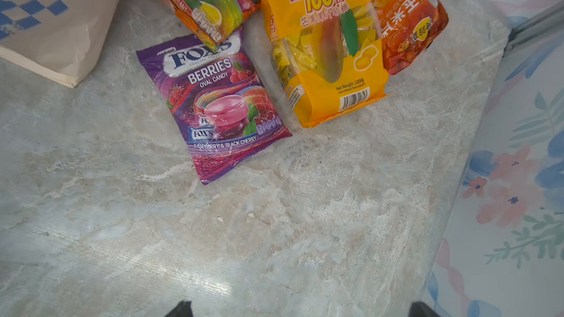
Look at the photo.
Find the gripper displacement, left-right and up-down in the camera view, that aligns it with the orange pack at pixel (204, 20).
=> left 11.0 cm, then up 13.7 cm
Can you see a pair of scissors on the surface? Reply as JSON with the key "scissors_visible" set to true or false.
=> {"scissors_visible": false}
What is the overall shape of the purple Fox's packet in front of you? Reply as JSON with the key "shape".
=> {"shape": "rectangular"}
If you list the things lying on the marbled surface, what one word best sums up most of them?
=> Packets
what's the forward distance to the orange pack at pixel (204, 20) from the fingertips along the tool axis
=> 26.7 cm
